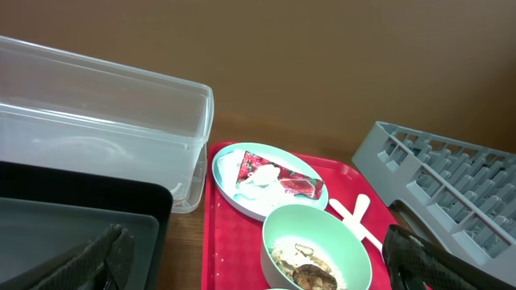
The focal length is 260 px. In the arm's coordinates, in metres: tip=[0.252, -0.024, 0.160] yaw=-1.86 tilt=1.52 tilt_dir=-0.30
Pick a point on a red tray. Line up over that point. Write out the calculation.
Red tray: at (231, 268)
Going straight down, the gripper lands: below the picture
Gap right in the picture ≈ 0.023 m
Gap up in the picture ≈ 0.110 m
Picture right, in the arm's axes = (cos(yaw), sin(yaw)) = (cos(-1.86), sin(-1.86)) = (-0.285, -0.958)
Picture up, in the arm's axes = (-sin(yaw), cos(yaw)) = (0.958, -0.285)
Move = gap right × picture right + gap up × picture up = 0.023 × (-0.285, -0.958) + 0.110 × (0.958, -0.285) = (0.099, -0.053) m
New position = tip + move = (0.252, -0.024) + (0.099, -0.053) = (0.351, -0.077) m
Length of the move = √(0.099² + (-0.053)²) = 0.112 m
Already lined up (within 0.02 m)? 0.112 ≥ 0.02, so no
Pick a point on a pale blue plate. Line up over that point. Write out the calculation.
Pale blue plate: at (253, 209)
Going straight down, the gripper lands: below the picture
Gap right in the picture ≈ 0.042 m
Gap up in the picture ≈ 0.196 m
Picture right, in the arm's axes = (cos(yaw), sin(yaw)) = (cos(-1.86), sin(-1.86)) = (-0.285, -0.958)
Picture up, in the arm's axes = (-sin(yaw), cos(yaw)) = (0.958, -0.285)
Move = gap right × picture right + gap up × picture up = 0.042 × (-0.285, -0.958) + 0.196 × (0.958, -0.285) = (0.176, -0.096) m
New position = tip + move = (0.252, -0.024) + (0.176, -0.096) = (0.428, -0.120) m
Length of the move = √(0.176² + (-0.096)²) = 0.200 m
Already lined up (within 0.02 m)? 0.200 ≥ 0.02, so no
